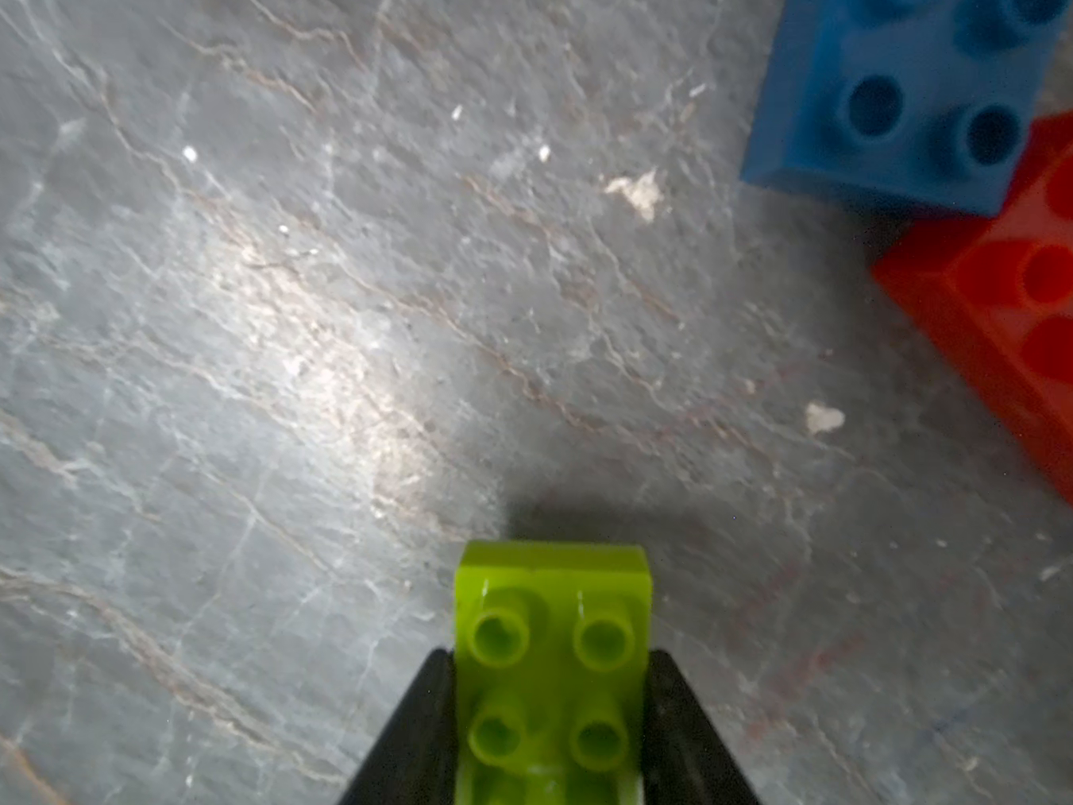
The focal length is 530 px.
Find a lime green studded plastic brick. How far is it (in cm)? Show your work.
Location: (550, 600)
Edges: (456, 692), (641, 693)
Size in the image = √((641 − 456)² + (693 − 692)²) = 185 px
Real size ≈ 2.9 cm
Distance from the camera = focal length × real size / size in the image = 530 × 2.9 / 185 = 8.3 cm
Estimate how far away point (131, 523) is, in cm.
10.1
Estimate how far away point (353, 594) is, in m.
0.104
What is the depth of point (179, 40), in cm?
8.5
